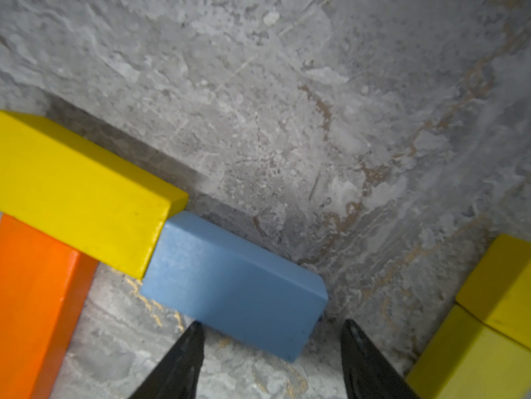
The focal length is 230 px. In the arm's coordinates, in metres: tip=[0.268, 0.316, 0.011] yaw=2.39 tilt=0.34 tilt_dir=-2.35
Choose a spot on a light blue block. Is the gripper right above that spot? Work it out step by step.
Light blue block: at (237, 287)
Where the gripper would land: (276, 335)
Gap right in the image ≈ -0.014 m
Gap up in the image ≈ 0.025 m
Image right, in the arm's axes = (cos(yaw), sin(yaw)) = (cos(2.39), sin(2.39)) = (-0.731, 0.683)
Image up, in the arm's axes = (-sin(yaw), cos(yaw)) = (-0.683, -0.731)
Move = gap right × image right + gap up × image up = -0.014 × (-0.731, 0.683) + 0.025 × (-0.683, -0.731) = (-0.007, -0.028) m
New position = tip + move = (0.268, 0.316) + (-0.007, -0.028) = (0.261, 0.288) m
Distance to move = √((-0.007)² + (-0.028)²) = 0.029 m
Lined up (within 0.02 m)? 0.029 ≥ 0.02, so no
